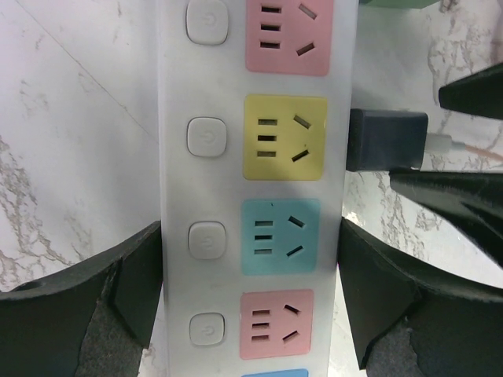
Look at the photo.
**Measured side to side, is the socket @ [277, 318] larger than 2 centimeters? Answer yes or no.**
Yes

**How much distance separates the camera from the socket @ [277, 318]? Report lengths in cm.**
Roughly 13.7 centimeters from the viewpoint.

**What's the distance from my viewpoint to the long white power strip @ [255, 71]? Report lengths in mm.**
115 millimeters.

